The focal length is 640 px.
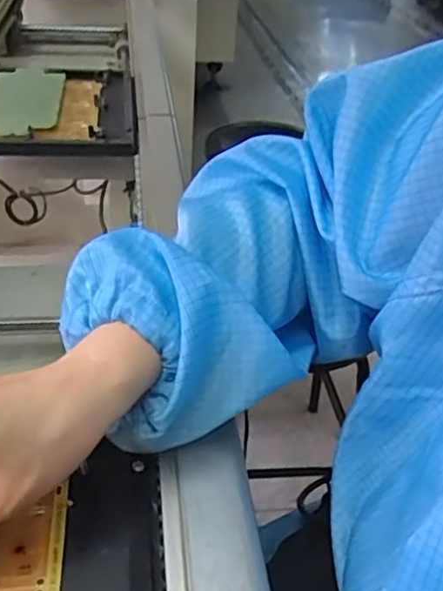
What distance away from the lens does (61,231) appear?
1698mm

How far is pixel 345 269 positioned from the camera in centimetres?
33.7

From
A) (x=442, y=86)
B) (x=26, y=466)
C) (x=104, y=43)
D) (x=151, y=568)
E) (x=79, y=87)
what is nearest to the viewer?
(x=26, y=466)

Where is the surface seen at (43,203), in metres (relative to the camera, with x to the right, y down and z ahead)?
(-0.439, -0.227, 1.578)

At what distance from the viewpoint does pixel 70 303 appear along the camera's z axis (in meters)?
0.35

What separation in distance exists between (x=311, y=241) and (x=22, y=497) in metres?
0.21

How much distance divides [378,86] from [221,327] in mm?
152

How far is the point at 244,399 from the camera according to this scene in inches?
13.28

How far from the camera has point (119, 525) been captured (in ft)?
1.07

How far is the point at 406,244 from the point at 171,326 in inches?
4.94

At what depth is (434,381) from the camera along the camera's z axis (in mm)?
320

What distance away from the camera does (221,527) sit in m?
0.32

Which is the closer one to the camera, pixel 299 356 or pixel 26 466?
pixel 26 466

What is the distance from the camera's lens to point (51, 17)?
1.46 meters

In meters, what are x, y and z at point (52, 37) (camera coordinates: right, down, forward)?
(-0.369, -0.562, 1.403)

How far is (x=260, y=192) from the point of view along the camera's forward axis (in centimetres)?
39.5

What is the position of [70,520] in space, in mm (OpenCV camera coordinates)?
(-78, 116, 322)

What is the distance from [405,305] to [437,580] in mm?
122

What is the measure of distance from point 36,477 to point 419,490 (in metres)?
0.18

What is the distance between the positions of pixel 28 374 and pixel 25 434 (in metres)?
0.03

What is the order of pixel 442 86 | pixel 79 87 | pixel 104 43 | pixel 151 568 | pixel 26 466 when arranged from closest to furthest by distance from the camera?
pixel 26 466 < pixel 151 568 < pixel 442 86 < pixel 79 87 < pixel 104 43

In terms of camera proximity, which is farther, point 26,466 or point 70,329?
point 70,329

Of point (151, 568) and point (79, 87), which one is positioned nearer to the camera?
point (151, 568)
